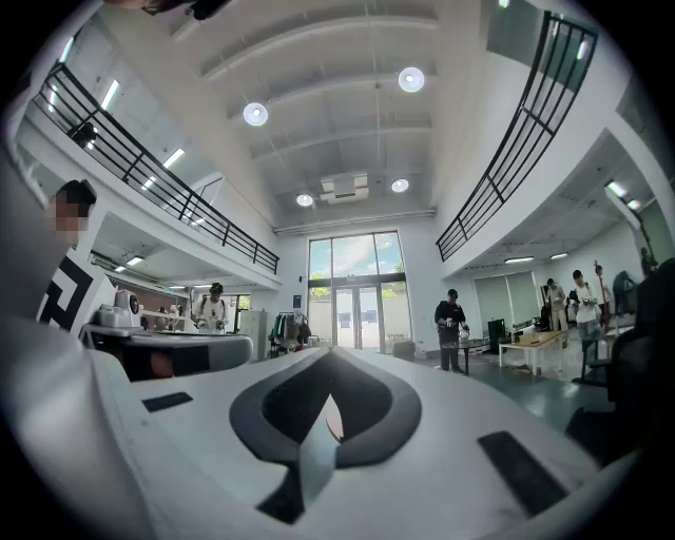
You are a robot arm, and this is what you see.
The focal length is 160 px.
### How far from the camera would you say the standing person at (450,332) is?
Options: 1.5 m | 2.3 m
2.3 m

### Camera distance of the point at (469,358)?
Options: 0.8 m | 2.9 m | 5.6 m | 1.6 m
2.9 m

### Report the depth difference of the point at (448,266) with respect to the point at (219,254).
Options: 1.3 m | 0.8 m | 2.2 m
0.8 m

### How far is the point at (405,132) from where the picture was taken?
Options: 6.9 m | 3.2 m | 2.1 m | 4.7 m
3.2 m

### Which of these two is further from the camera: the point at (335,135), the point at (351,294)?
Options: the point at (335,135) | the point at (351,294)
the point at (351,294)

